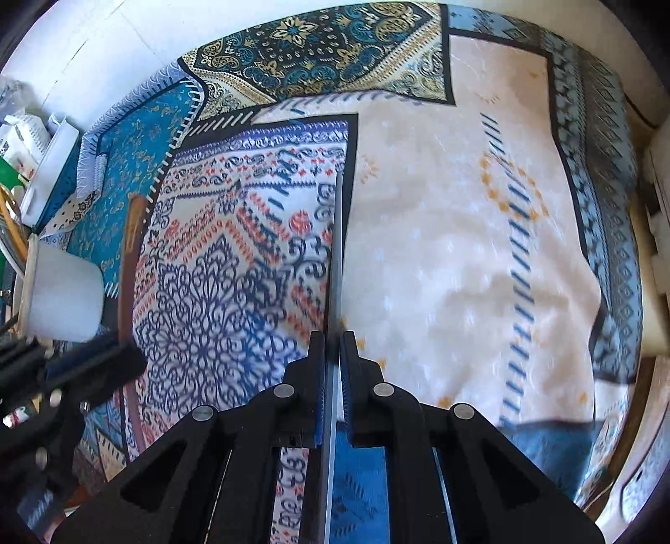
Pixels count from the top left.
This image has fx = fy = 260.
[request] How far does the camera sit from the spot at 176,368? In millimetres, please. Number only.
[reply] 143
[request] Distance, the slim grey metal utensil seen at 337,251 to the patterned cloth seen at 439,251? In millimetres, please. Number only.
[reply] 54
[request] Camera distance of the patterned cloth seen at 439,251? In millimetres, please. Number only.
[reply] 124
[request] How far does the camera sit from the slim grey metal utensil seen at 337,251? In millimetres, please. Number only.
[reply] 133
[request] distance the spot at 187,306 and the spot at 176,368
In millimetres, please. Number only.
[reply] 43
[request] Which has the larger depth value, the spot at 347,144 or the spot at 501,324?
[reply] spot at 347,144
